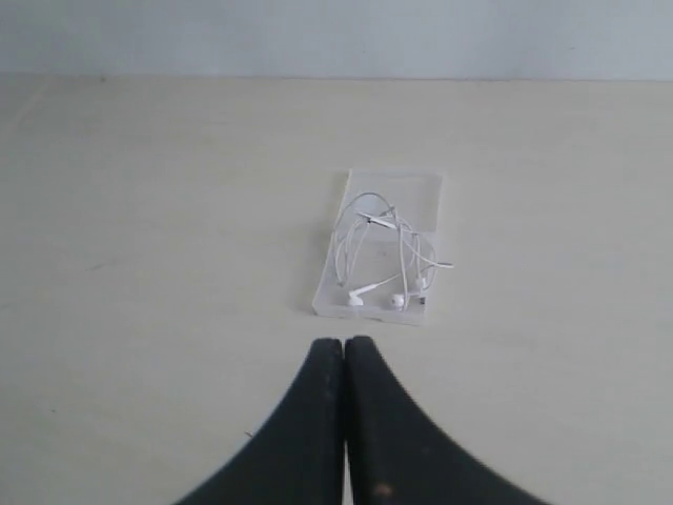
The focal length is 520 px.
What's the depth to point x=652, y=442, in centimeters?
~37.1 cm
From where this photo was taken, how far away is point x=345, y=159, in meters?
~0.639 m
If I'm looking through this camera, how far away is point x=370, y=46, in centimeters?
~66.9 cm
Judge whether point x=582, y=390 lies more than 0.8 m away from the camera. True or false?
false
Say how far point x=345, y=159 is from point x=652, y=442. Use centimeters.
~41.7 cm
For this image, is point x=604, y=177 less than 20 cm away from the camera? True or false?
false
